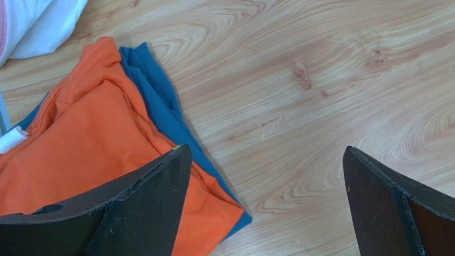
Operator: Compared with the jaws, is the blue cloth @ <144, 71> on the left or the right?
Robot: Left, I think.
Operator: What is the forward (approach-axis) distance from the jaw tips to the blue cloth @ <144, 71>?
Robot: The blue cloth @ <144, 71> is 16.2 centimetres ahead.
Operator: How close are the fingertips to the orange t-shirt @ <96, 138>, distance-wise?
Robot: The orange t-shirt @ <96, 138> is 20.3 centimetres away.
